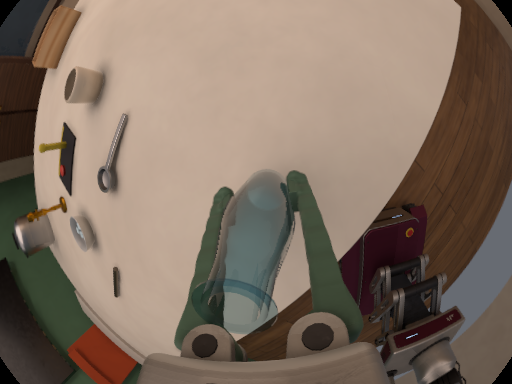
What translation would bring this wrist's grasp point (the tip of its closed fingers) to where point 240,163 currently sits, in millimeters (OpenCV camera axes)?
(-25, -36, 60)

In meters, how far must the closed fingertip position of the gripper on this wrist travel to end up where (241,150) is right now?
0.080

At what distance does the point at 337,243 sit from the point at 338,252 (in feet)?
0.051

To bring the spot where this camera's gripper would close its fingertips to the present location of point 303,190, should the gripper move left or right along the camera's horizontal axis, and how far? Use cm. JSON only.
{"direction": "right", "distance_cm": 3.1}

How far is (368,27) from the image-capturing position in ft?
0.474

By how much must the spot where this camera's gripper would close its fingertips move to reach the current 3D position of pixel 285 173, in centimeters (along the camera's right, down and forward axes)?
(3.2, -2.3, 5.0)

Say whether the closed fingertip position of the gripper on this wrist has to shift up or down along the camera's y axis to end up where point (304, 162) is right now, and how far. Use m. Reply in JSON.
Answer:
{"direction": "up", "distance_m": 0.035}

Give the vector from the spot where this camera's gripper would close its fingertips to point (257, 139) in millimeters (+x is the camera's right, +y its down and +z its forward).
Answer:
(-3, -65, 47)

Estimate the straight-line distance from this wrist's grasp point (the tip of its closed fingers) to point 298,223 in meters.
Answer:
0.091

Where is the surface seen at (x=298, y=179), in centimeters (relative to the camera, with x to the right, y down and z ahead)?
(3.6, -1.1, 15.3)

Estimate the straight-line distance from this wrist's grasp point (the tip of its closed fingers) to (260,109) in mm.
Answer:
108

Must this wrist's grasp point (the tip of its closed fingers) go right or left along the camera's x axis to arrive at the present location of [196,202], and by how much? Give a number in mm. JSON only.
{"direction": "left", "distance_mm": 93}

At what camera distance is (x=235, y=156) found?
23.2 centimetres

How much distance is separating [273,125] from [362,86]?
12.7 cm

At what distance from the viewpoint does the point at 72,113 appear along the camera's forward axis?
0.984 ft

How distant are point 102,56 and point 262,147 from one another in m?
0.459

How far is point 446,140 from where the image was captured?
68.0cm

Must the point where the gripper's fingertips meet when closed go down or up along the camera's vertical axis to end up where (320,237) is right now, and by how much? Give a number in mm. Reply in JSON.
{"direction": "down", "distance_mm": 22}

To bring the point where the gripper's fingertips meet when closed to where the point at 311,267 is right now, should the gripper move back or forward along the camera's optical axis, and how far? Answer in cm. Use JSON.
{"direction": "back", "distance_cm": 10.5}

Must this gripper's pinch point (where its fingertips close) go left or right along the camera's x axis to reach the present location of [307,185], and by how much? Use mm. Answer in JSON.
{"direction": "right", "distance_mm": 36}
